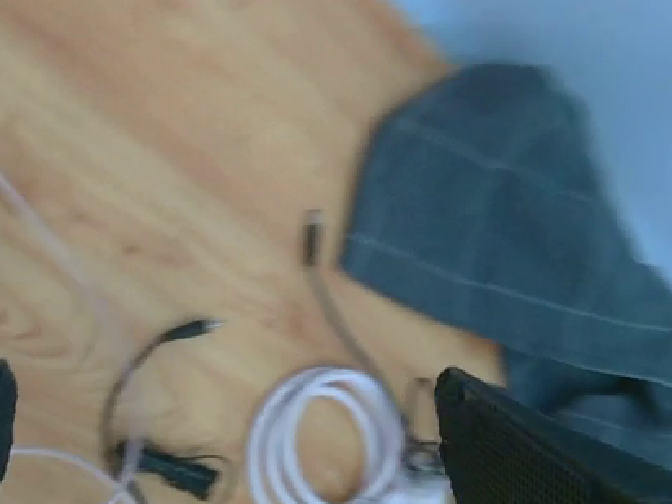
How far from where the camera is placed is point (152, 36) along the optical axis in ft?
1.28

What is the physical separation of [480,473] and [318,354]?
32.0cm

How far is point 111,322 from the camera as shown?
0.35 meters

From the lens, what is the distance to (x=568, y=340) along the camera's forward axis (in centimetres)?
54.6

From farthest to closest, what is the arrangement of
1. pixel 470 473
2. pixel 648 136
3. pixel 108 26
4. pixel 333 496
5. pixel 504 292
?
pixel 648 136
pixel 504 292
pixel 333 496
pixel 108 26
pixel 470 473

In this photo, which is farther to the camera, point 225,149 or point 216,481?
point 225,149

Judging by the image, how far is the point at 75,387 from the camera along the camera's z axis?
33.9cm

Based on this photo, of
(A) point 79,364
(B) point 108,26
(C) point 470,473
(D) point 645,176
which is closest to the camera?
(C) point 470,473

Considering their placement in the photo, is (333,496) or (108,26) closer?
(108,26)

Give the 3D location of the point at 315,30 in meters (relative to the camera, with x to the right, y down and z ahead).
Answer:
(-0.015, -0.144, 0.465)

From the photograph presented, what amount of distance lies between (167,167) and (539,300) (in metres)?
0.30

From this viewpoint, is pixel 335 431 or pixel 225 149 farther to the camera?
pixel 335 431

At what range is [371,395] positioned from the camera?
1.485 feet

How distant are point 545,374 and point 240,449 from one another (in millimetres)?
255

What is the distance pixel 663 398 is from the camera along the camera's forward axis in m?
0.58

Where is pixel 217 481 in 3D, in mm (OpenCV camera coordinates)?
(-66, 127, 381)

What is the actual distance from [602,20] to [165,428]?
1.278ft

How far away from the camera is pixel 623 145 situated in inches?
23.36

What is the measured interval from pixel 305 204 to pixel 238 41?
107 mm

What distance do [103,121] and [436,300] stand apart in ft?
0.84

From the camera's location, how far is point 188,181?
39.3 centimetres

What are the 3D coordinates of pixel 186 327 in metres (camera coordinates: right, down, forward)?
(-0.083, 0.041, 0.380)

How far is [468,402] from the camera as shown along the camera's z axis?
127 millimetres
